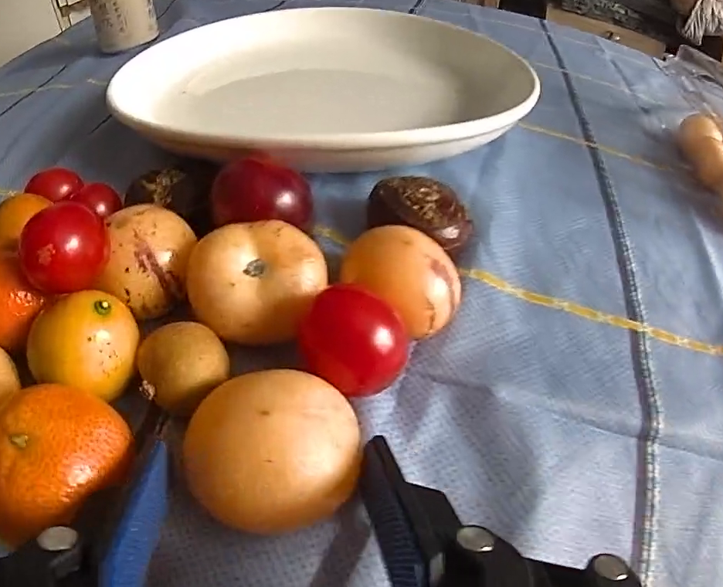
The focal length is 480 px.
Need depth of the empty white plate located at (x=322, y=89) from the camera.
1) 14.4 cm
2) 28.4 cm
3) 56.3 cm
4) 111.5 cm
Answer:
2
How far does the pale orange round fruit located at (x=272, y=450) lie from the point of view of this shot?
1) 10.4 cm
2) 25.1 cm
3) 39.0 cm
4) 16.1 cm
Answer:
1
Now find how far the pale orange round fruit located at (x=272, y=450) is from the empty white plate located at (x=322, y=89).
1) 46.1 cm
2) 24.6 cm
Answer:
2
